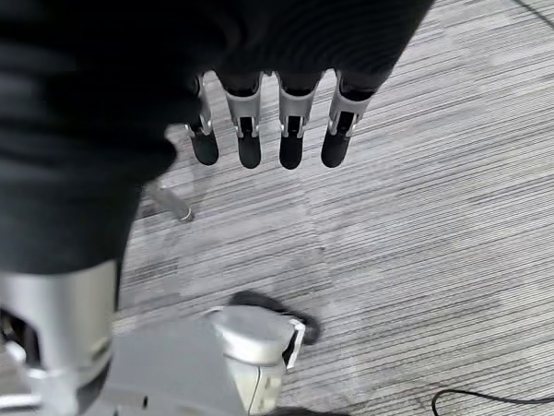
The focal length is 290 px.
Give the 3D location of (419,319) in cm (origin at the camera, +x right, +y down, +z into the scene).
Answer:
(25.9, 20.3, 53.2)

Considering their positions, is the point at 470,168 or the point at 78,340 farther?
the point at 470,168

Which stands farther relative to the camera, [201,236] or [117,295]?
[201,236]

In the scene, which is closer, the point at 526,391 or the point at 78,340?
the point at 78,340

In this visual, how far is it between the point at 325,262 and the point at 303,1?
53.5 centimetres

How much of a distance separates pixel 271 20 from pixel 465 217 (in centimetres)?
61.5

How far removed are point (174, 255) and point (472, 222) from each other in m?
0.59

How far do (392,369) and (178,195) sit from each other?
0.55 m

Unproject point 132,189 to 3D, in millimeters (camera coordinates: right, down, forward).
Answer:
(-32, -4, 64)

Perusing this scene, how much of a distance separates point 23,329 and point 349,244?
1.807 ft

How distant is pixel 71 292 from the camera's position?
0.06 meters

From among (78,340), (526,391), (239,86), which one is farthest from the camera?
(526,391)

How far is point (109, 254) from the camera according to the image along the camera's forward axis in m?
0.07

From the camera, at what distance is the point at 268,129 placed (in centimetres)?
66.6

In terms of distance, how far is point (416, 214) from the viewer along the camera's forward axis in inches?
22.58

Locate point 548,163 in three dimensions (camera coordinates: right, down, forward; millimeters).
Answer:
(521, -85, 577)

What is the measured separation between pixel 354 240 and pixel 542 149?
1.326 ft

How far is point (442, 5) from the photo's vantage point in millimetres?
697

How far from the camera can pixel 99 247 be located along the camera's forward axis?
6.3 cm

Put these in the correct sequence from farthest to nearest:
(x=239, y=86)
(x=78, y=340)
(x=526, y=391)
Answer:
(x=526, y=391)
(x=239, y=86)
(x=78, y=340)

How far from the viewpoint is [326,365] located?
52.4 centimetres

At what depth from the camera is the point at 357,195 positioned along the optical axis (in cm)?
59.7

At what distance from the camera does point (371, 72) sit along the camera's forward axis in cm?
9.0
